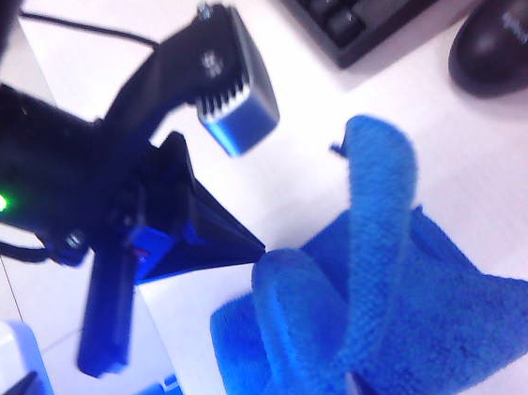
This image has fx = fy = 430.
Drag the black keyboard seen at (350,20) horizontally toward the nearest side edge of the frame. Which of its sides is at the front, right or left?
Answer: right
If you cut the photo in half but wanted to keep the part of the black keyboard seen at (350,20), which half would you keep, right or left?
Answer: right
